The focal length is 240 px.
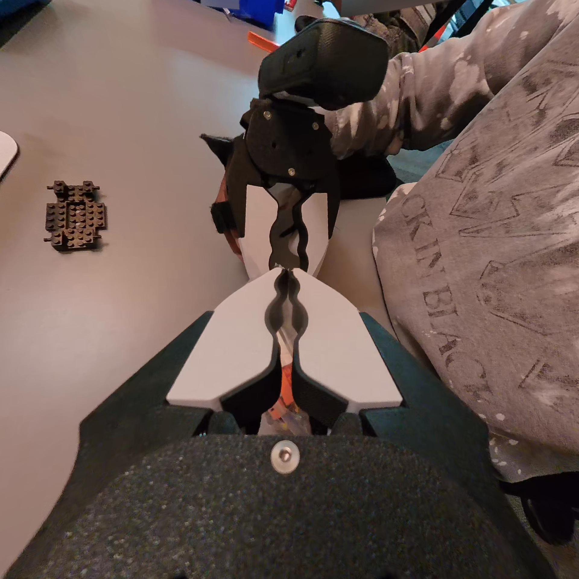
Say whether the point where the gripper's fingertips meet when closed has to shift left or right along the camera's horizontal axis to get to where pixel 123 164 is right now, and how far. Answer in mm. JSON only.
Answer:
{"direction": "left", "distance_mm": 201}

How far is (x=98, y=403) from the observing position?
0.197 metres

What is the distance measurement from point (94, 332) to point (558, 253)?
381 millimetres

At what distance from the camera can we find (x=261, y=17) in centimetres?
54.6

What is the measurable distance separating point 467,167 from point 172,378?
0.325 metres

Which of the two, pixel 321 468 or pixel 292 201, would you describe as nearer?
pixel 321 468

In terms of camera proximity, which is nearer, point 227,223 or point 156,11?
point 227,223

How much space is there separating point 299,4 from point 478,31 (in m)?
0.672

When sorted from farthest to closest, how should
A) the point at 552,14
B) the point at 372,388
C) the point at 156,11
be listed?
the point at 156,11
the point at 552,14
the point at 372,388

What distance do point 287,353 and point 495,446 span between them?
0.227 meters

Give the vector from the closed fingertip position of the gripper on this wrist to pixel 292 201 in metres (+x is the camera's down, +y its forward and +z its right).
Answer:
(-0.113, 0.195, 0.006)

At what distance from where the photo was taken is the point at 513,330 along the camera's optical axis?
0.651 feet

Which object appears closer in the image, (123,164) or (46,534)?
(46,534)

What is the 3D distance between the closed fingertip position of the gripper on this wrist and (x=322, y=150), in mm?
124

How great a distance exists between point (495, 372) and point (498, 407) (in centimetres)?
2.8

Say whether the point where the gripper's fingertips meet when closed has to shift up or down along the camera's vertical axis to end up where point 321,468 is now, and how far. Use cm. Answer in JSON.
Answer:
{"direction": "down", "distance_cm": 4.4}

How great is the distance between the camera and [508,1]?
1.950 meters

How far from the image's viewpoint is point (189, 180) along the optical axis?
31.5 centimetres

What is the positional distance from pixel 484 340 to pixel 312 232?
17.9 centimetres

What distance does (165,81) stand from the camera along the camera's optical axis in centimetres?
38.1

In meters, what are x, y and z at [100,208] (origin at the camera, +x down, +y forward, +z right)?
(-0.087, 0.261, -0.203)

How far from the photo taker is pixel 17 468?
170 mm

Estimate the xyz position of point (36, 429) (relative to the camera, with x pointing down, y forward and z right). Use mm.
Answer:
(104, 180, -188)

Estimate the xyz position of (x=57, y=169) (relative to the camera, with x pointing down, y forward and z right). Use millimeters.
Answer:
(-133, 269, -257)

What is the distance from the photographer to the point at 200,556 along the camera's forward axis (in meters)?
0.037

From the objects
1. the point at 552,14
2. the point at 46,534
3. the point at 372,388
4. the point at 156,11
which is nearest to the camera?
the point at 46,534

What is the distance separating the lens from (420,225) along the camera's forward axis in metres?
0.288
